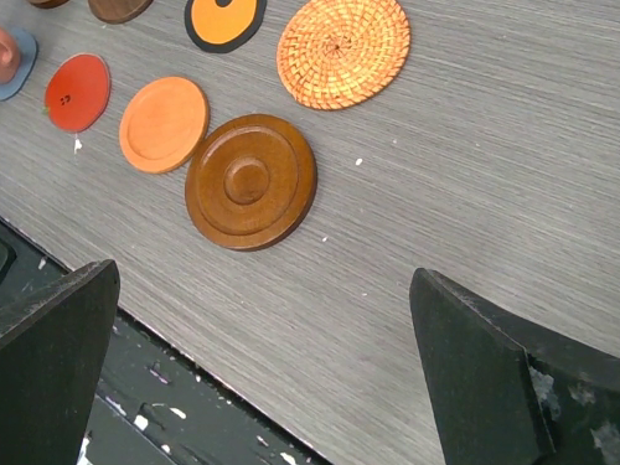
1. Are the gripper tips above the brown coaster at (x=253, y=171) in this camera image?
No.
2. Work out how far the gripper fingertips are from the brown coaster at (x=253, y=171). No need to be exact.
276mm.
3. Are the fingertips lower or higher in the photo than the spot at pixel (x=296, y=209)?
Lower.
